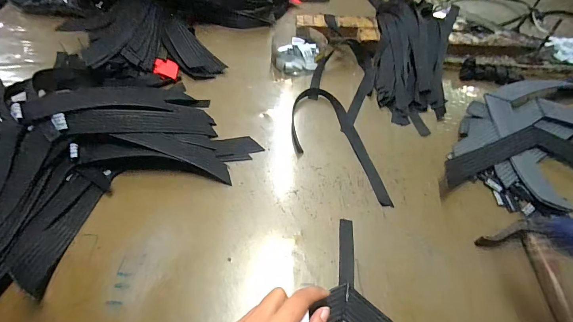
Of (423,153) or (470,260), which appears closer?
(470,260)

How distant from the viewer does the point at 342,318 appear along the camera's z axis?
1.052 feet

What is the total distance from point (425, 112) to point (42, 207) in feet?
1.848

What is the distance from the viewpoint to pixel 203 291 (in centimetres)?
34.0

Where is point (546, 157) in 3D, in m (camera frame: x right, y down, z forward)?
(0.395, -0.005, 0.465)

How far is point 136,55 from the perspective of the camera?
0.508 meters

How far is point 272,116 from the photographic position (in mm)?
488

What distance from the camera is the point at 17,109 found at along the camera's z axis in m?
0.375

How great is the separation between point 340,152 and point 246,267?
0.692 ft

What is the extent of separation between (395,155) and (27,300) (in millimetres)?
479

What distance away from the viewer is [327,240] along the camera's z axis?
1.234 feet

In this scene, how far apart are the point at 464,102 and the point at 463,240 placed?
0.243 meters

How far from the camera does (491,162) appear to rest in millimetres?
447

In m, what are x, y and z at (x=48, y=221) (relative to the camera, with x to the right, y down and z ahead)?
(-0.286, 0.073, 0.368)

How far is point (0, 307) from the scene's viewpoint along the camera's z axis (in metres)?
0.317

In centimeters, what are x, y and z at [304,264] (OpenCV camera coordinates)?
(2.1, 12.2, 36.0)

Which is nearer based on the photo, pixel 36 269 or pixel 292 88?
pixel 36 269

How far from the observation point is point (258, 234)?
37.8 cm

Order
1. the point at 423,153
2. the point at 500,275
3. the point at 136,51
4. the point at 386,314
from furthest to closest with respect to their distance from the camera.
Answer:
the point at 136,51 > the point at 423,153 > the point at 500,275 > the point at 386,314

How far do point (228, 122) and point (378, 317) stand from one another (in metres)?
0.332

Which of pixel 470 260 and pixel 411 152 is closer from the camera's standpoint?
pixel 470 260

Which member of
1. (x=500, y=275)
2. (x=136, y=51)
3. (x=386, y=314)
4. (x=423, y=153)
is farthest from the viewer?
(x=136, y=51)

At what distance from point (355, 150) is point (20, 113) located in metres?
0.439
